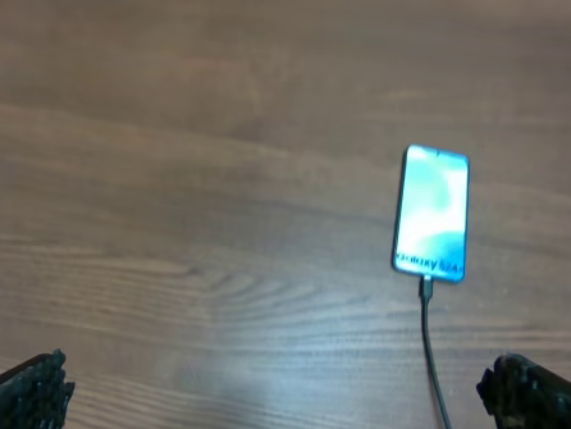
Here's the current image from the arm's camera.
how much left or right till im lined up with the phone at pixel (433, 200)
18.9 cm to the right
Along the gripper's pointing direction, how far is the fingertip plane from the phone at pixel (433, 200)?
36.3 cm
